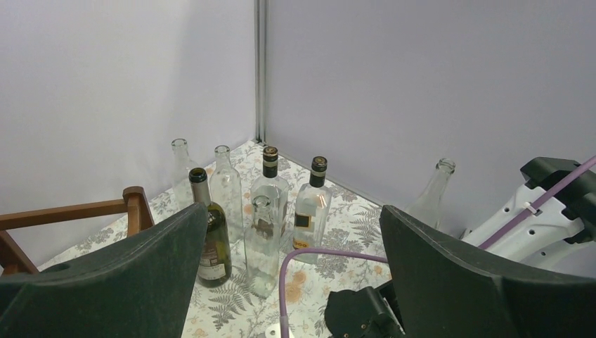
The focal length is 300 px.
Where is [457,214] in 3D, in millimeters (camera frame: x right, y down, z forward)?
(436, 116, 830)

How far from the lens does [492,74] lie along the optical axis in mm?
622

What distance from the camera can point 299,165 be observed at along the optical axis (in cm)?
99.4

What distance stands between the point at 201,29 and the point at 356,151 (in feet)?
1.769

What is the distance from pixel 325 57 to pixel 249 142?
0.412 m

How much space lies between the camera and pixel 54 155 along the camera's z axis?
0.592 meters

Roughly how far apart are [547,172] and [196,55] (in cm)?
75.1

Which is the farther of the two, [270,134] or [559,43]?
[270,134]

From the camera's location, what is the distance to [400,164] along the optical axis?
85.3 centimetres

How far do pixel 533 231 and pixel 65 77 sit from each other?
0.768 metres

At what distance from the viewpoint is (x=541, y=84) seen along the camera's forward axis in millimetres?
583

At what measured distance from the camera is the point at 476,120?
68.4cm

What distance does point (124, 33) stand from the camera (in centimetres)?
60.1

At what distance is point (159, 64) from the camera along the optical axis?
2.268 feet

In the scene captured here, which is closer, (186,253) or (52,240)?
(186,253)

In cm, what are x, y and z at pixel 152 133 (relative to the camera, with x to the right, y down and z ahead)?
(-36.9, -9.7, 75.3)

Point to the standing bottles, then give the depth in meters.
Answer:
(311,212), 0.603 meters
